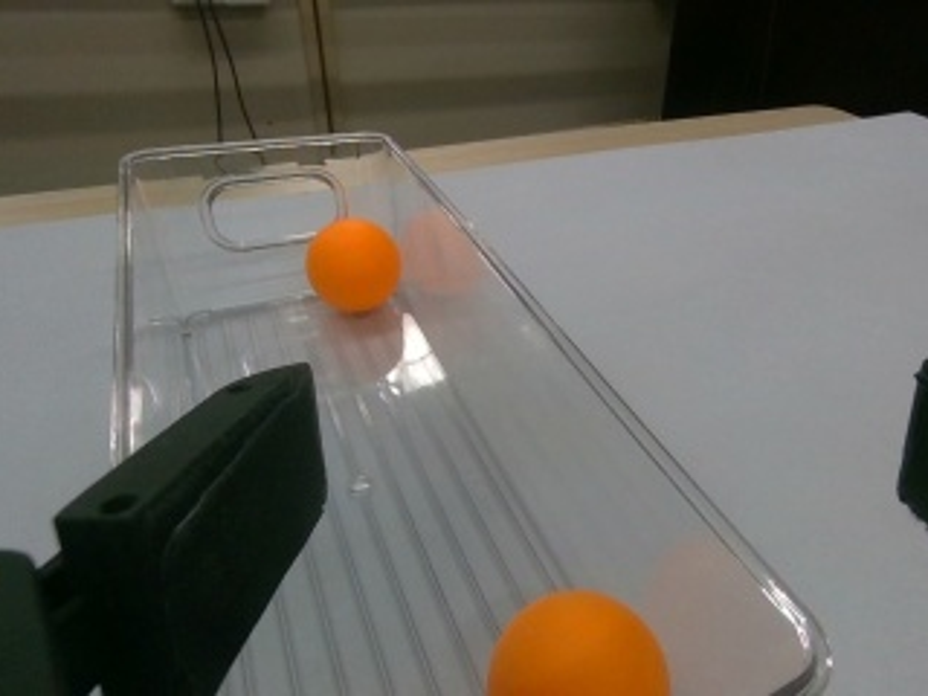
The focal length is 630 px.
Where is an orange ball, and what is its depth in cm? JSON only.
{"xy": [355, 265], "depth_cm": 26.3}
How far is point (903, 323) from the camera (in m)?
0.319
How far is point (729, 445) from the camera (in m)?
0.240
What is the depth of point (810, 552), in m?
0.204
